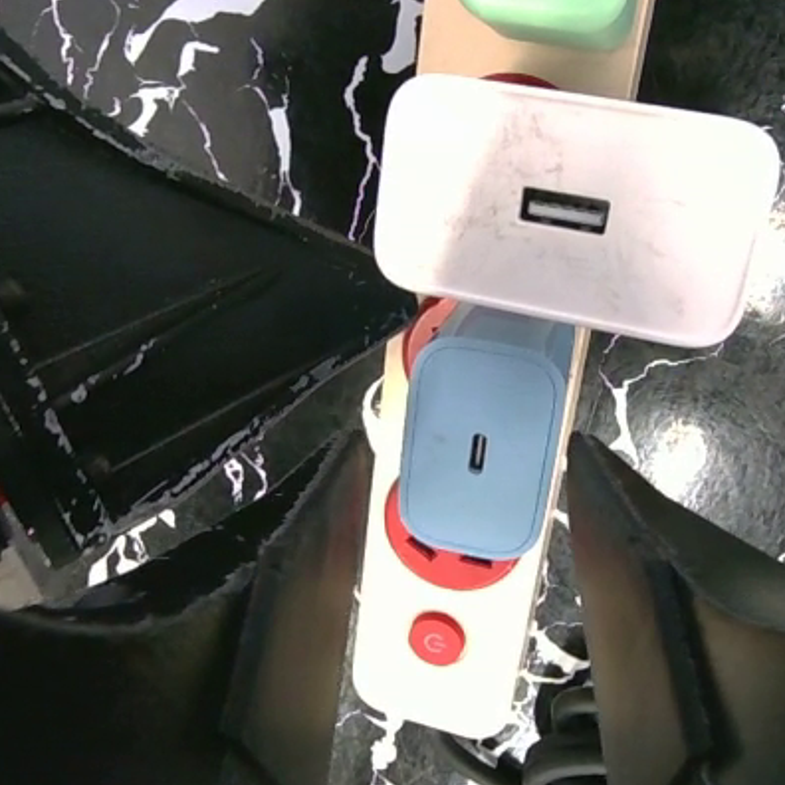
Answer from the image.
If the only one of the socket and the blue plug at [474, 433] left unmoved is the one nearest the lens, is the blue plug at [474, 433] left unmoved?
yes

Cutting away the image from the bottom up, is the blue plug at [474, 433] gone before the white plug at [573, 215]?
yes

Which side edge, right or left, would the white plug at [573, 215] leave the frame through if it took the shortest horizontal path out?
right

